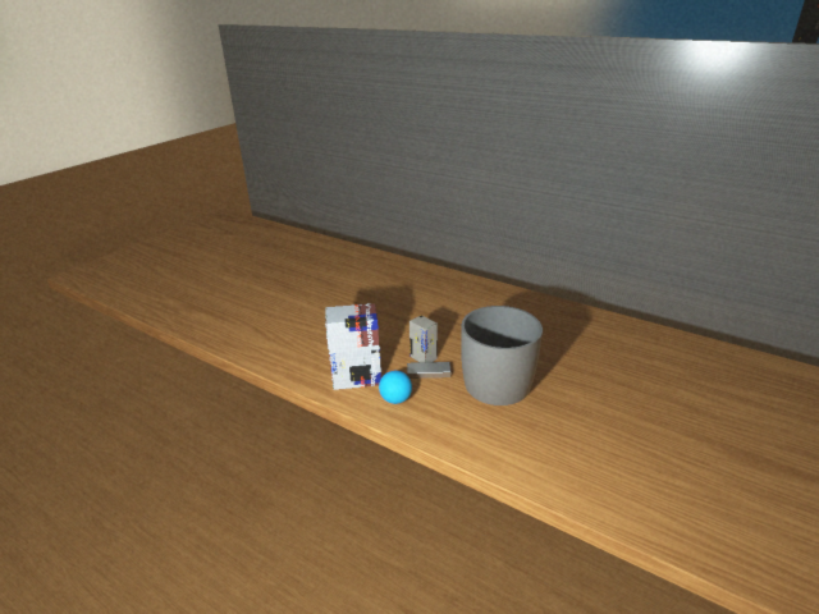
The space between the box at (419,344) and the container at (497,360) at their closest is 0.064 metres.
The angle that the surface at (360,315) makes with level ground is 2 degrees.
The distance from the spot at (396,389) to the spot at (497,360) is 0.175 metres.
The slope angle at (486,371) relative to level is 88 degrees.
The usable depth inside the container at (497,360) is 0.117 metres.
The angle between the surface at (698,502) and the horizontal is 0 degrees.
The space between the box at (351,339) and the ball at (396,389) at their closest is 0.020 metres.
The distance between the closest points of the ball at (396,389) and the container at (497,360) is 0.093 metres.
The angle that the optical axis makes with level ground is 31 degrees.
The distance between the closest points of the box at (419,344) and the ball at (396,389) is 0.081 metres.
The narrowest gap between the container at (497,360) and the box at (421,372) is 0.024 metres.
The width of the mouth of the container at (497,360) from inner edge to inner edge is 0.126 metres.
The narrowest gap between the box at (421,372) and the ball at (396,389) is 0.035 metres.
